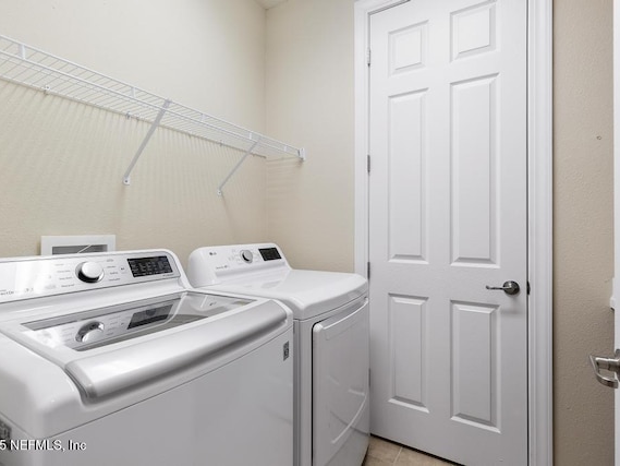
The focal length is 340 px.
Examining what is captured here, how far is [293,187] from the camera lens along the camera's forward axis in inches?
88.9

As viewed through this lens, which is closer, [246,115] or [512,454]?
[512,454]

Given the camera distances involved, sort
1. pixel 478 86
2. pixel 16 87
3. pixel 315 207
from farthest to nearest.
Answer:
1. pixel 315 207
2. pixel 478 86
3. pixel 16 87

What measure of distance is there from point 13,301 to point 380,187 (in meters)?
1.67

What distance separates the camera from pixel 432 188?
1818 mm

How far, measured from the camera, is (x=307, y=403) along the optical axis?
1211 mm

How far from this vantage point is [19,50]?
113 centimetres

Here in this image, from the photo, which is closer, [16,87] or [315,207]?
[16,87]

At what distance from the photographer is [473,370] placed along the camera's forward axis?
5.63ft

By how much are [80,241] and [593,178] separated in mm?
2168

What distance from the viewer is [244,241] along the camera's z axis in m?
2.19

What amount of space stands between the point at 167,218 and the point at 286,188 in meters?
0.84

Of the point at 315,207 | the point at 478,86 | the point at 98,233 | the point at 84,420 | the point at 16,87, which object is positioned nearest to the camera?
the point at 84,420

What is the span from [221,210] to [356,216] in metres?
0.80

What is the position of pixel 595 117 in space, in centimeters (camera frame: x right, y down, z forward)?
(124, -50, 147)

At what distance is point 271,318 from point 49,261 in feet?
2.46

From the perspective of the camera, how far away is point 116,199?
149 cm

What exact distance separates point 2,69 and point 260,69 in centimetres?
150

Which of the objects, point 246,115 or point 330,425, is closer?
point 330,425

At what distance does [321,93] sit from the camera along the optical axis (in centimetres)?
215

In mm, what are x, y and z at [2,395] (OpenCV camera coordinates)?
(-546, 289, 607)

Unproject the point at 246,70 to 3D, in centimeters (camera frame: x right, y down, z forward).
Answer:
(-41, -106, 221)

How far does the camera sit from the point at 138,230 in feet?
5.19
